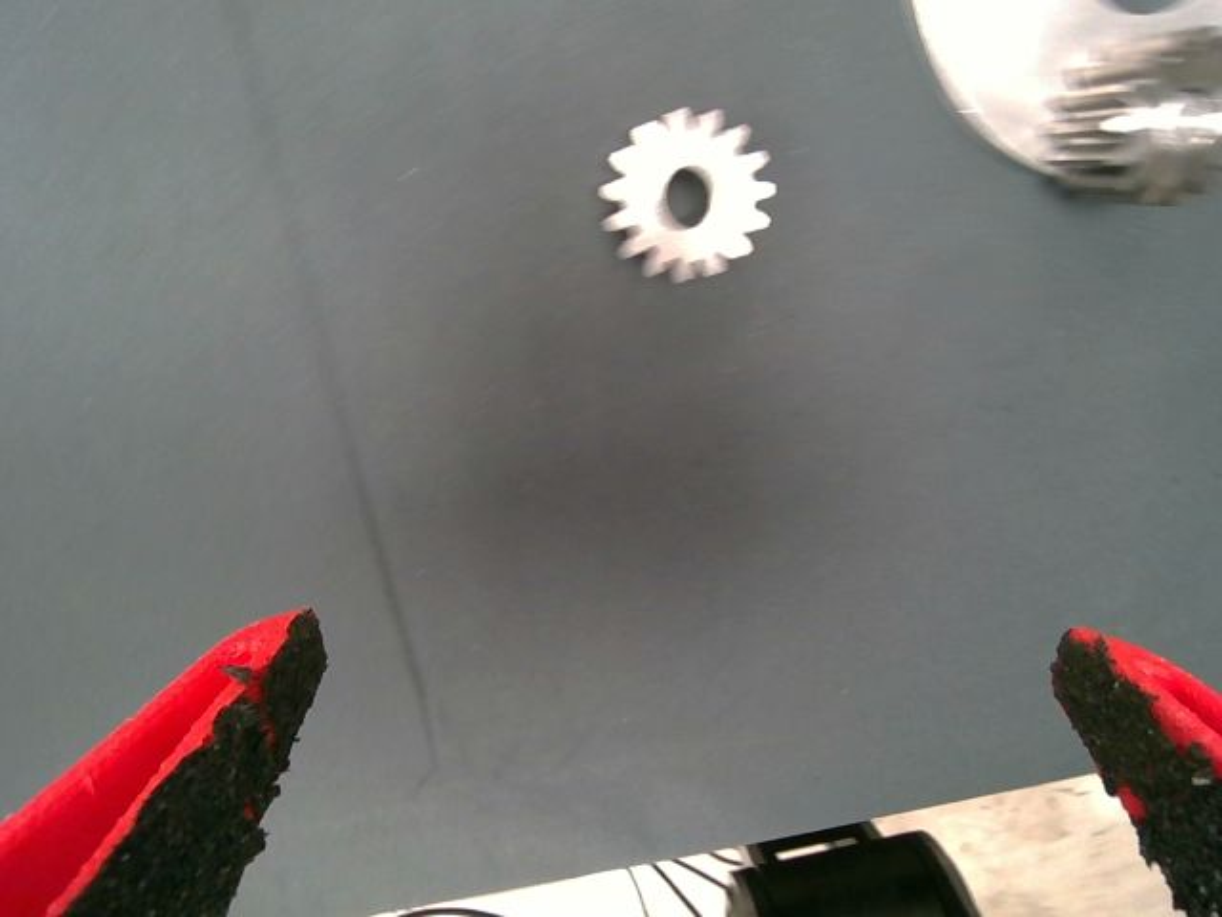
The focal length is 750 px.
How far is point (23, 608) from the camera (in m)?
0.24
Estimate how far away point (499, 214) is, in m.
0.22
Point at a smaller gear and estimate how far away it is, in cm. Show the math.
Position in the image: (680, 142)
Endpoints: (668, 116), (705, 276)
Span in the image = sqrt((705 - 668)**2 + (276 - 116)**2) = 164 px
Real span ~ 4.3 cm
Distance = focal length * real span / span in the image = 750 * 4.3 / 164 = 19.7 cm
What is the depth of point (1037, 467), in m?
0.28
